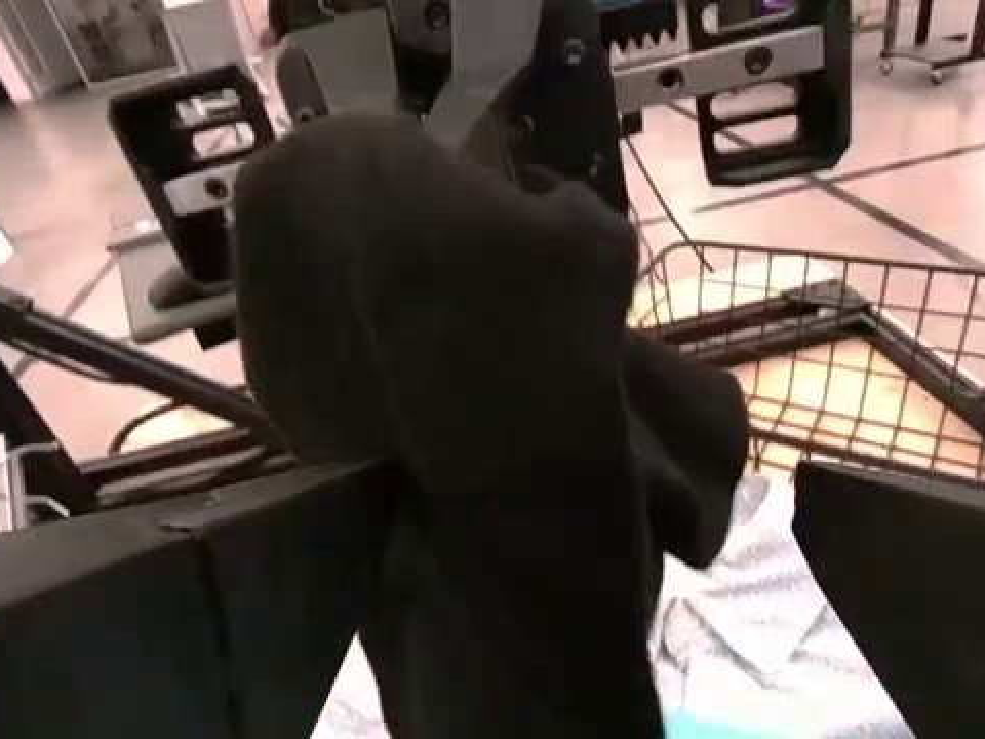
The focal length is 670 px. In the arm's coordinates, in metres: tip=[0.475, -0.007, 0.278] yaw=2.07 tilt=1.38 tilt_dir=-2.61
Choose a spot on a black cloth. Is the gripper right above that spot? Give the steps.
Black cloth: at (470, 411)
Going straight down, the gripper lands at: (600, 487)
Error right in the picture ≈ -0.017 m
Error up in the picture ≈ -0.006 m (measured parallel to the ground, though from here the point appears above the landing spot)
Picture right, in the arm's axes = (cos(yaw), sin(yaw)) = (cos(2.07), sin(2.07)) = (-0.479, 0.878)
Picture up, in the arm's axes = (-sin(yaw), cos(yaw)) = (-0.878, -0.479)
Move = error right · picture right + error up · picture up = -0.017 · (-0.479, 0.878) + (-0.006) · (-0.878, -0.479) = (0.013, -0.012) m
New position = tip + move = (0.475, -0.007) + (0.013, -0.012) = (0.488, -0.019) m
Distance to move = √(0.013² + (-0.012)²) = 0.018 m
Lined up (within 0.02 m)? 0.018 < 0.02, so yes
